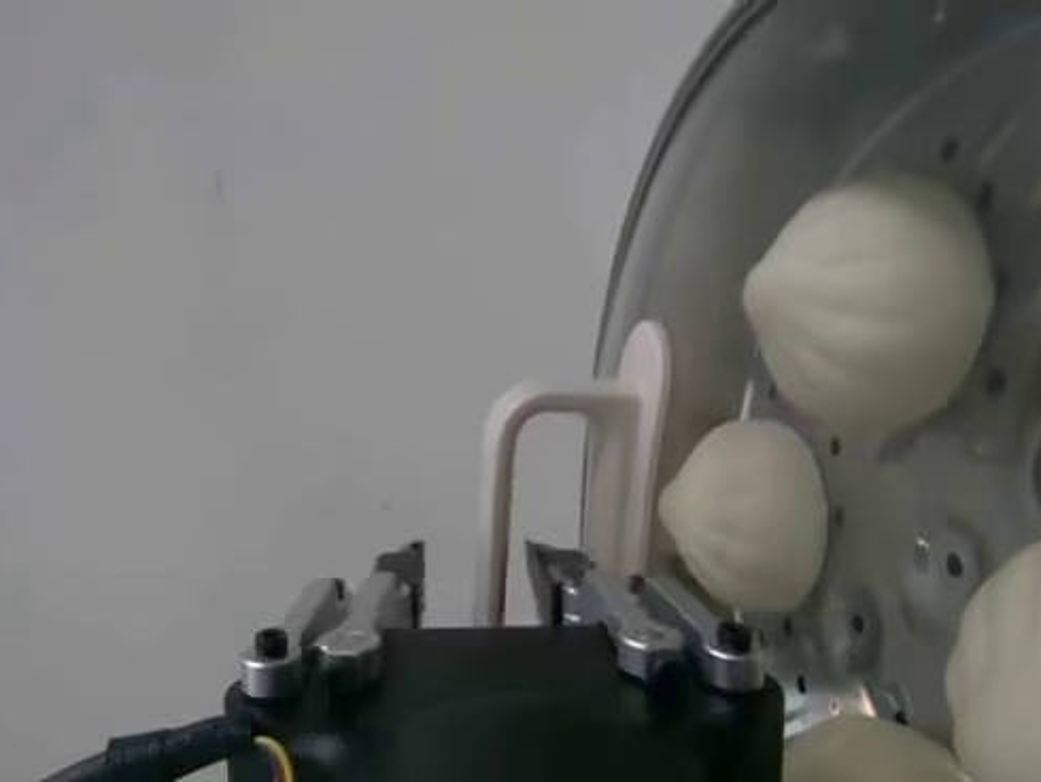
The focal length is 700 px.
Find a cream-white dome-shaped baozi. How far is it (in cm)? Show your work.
Location: (869, 285)
Endpoints: (832, 190), (920, 420)
Span in pixels = √((920 − 832)² + (420 − 190)²) = 246 px
Real span ≈ 7.4 cm
Depth = focal length × real span / span in pixels = 700 × 7.4 / 246 = 21.1 cm
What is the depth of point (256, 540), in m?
0.54
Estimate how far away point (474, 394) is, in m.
0.52
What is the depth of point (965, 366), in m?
0.19
